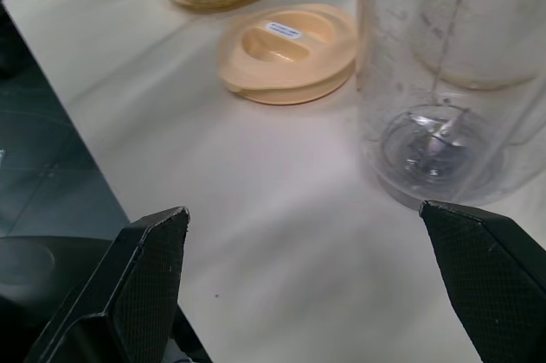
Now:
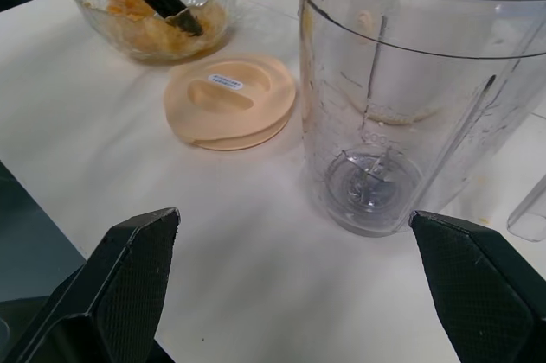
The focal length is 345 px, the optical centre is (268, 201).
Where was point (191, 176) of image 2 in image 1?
[234, 130]
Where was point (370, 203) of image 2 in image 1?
[433, 172]
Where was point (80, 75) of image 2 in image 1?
[139, 22]
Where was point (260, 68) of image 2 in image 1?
[323, 18]
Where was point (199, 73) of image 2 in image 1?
[256, 20]
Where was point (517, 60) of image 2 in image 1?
out of view
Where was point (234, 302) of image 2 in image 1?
[259, 266]
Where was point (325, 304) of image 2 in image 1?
[362, 283]
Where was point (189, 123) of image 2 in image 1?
[239, 72]
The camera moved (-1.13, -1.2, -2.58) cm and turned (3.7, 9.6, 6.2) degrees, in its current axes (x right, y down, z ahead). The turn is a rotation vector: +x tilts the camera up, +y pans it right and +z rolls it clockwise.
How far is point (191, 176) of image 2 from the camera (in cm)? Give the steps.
In image 1: (234, 130)
Lens distortion: small
Corrected for the turn = (234, 130) rotated by (-3.7, -9.6, -6.2) degrees = (168, 158)
Parallax in x = 168 - 191 = -23 px
Pixels from centre = 168 - 268 = -100 px
Depth = (focal length × move right - pixels from centre × move ahead) / parallax = (345 × (-1.13) - (-100) × (-2.58)) / (-23) = (-389.85 - 258) / (-23) = -647.85 / (-23) = 28.2 cm
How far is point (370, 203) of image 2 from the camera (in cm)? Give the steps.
In image 1: (433, 172)
Lens distortion: small
Corrected for the turn = (433, 172) rotated by (-3.7, -9.6, -6.2) degrees = (364, 182)
Parallax in y = 182 - 203 = -21 px
Pixels from centre = 182 - 201 = -19 px
Depth = (focal length × move down - pixels from centre × move ahead) / parallax = (345 × (-1.2) - (-19) × (-2.58)) / (-21) = (-414 - 49.02) / (-21) = -463.02 / (-21) = 22.0 cm
